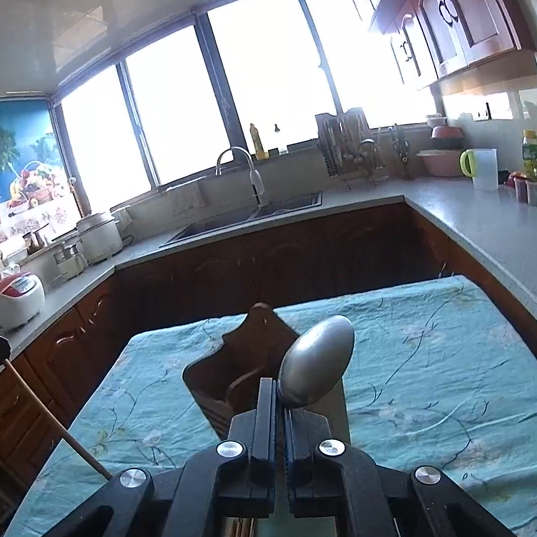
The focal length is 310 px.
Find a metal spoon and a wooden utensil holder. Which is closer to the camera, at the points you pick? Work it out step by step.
Metal spoon: at (317, 361), depth ≈ 10.1 cm
Wooden utensil holder: at (240, 364), depth ≈ 32.7 cm
Compare the depths: 10.1 < 32.7
Closer to the camera: metal spoon
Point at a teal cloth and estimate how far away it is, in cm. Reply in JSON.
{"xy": [446, 364], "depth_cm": 38.6}
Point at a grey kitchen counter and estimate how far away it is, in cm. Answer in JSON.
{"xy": [497, 231], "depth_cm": 58.9}
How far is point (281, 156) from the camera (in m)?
1.615
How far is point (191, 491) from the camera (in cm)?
6.1
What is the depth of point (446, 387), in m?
0.350
